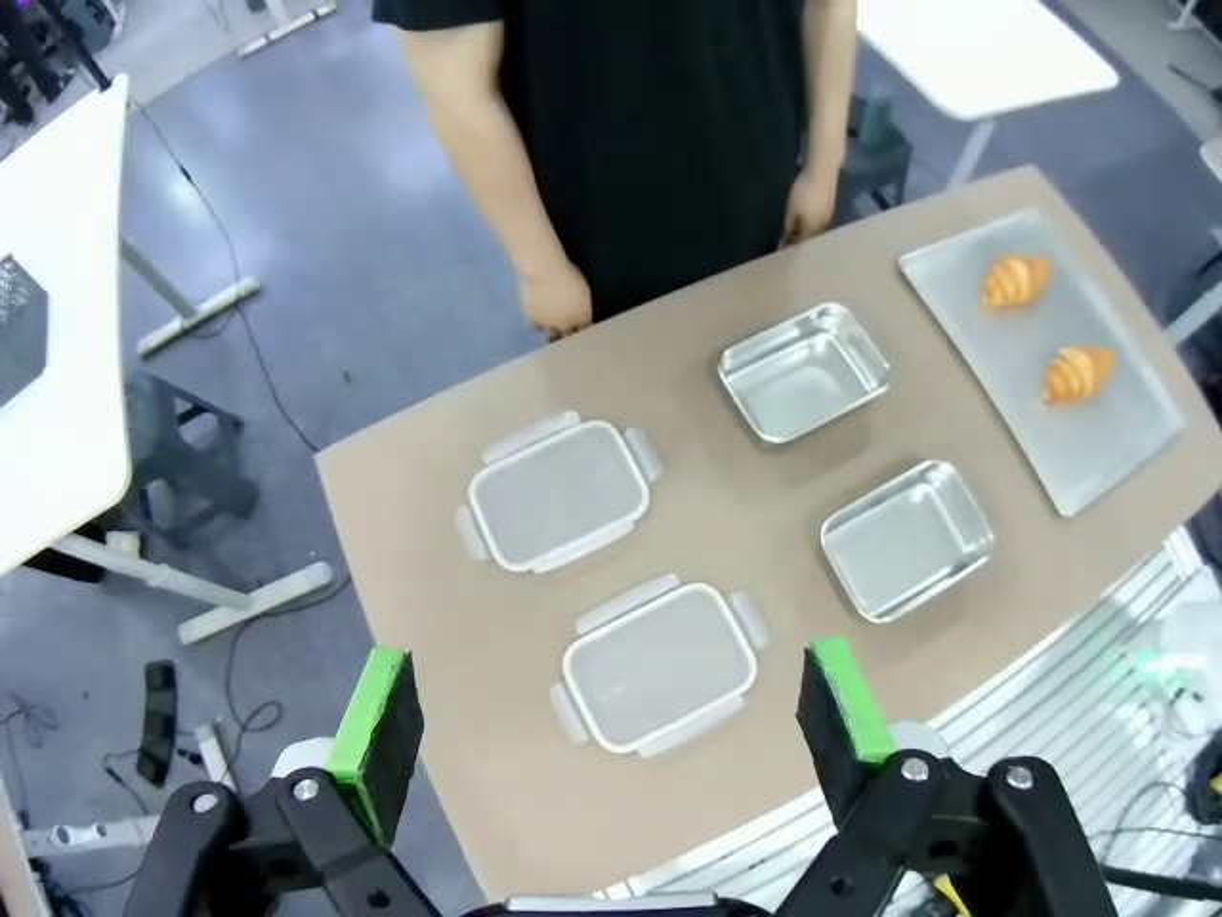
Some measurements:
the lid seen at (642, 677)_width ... 13.4 cm
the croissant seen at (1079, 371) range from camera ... 75.9 cm
